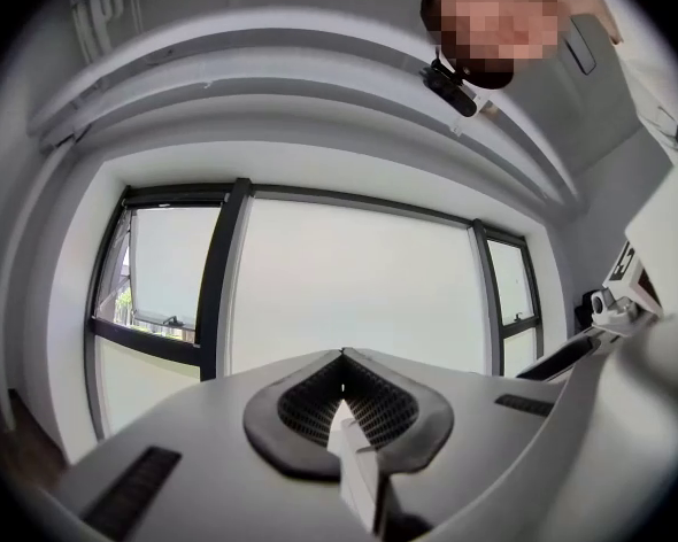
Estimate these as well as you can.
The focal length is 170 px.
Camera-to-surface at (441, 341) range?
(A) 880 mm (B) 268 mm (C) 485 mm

(A)

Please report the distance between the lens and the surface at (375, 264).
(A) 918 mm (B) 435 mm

(A)

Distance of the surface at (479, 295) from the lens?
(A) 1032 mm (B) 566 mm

(A)

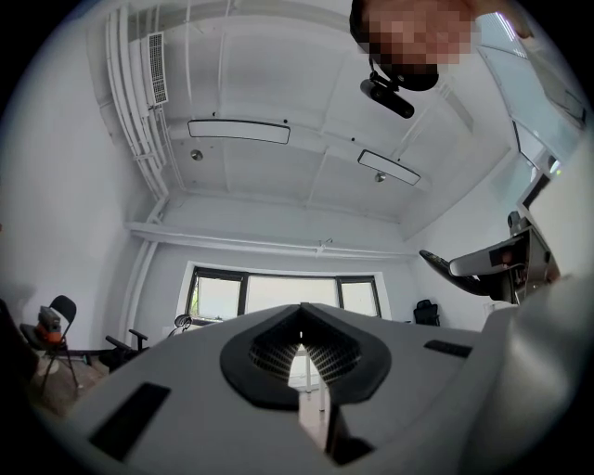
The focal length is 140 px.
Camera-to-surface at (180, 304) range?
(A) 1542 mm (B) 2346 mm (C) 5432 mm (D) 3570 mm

(A)

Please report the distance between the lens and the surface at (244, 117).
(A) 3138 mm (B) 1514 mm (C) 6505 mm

(B)

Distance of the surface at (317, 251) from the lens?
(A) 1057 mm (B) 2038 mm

(B)

